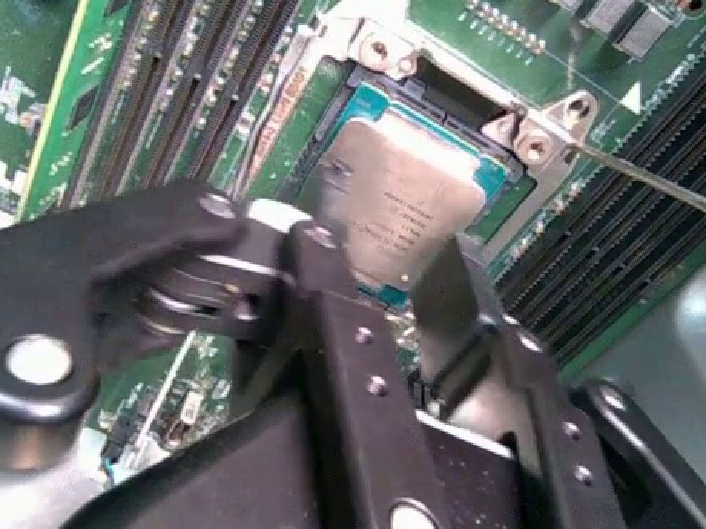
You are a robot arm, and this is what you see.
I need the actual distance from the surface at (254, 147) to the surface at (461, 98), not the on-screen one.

0.054 m

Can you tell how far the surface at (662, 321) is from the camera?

0.183 m

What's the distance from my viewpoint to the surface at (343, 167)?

0.155 m

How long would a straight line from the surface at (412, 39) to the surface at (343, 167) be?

0.035 m

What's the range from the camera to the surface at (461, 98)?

0.150 m

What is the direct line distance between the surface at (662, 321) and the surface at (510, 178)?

0.070 m

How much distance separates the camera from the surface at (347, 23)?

0.141 m

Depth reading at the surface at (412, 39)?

0.141 m

